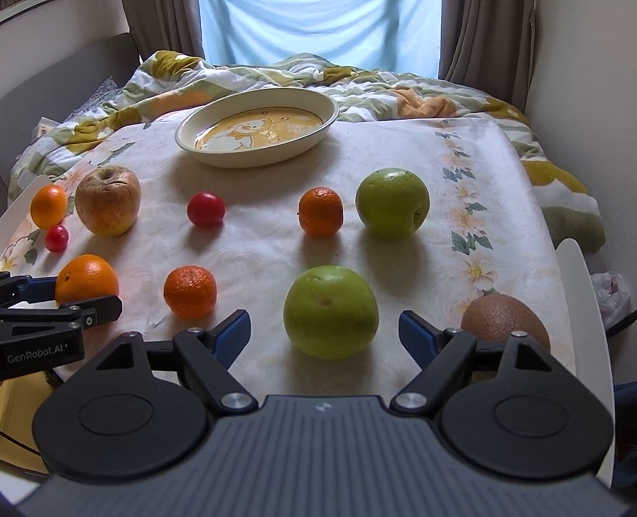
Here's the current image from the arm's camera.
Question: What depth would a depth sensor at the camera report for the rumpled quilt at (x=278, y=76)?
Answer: 97.3cm.

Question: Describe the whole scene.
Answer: Various round fruits are spread out on a surface covered with a pale flowered cloth, with a white dish at the far side. Behind it is a bed with a patterned quilt, and a window with curtains lets in light. A black gripper with blue-tipped jaws reaches in from the bottom, and part of another black device shows at the left.

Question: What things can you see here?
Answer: I can see green, orange, red and brown round fruits, a shallow white dish with a cartoon picture in it, a flowered cloth, a bed with a patterned quilt, curtains and black gripper parts.

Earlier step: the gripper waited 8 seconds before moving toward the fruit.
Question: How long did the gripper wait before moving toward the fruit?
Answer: It waited 8 seconds.

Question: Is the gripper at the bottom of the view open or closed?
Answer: The gripper is open, with its two jaws spread apart.

